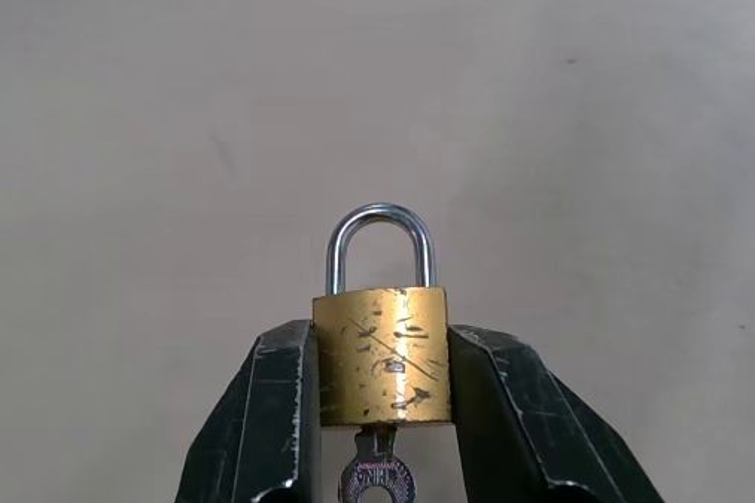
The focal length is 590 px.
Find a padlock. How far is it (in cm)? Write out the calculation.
Position in the image: (383, 337)
Opposite edges: (313, 318), (445, 312)
Size in pixels = sqrt((445 - 313)**2 + (318 - 312)**2) = 132 px
Actual size ~ 2.2 cm
Distance from the camera = focal length * actual size / size in pixels = 590 * 2.2 / 132 = 9.8 cm
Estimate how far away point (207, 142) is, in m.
0.146
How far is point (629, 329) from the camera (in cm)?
13.8
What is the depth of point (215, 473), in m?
0.064
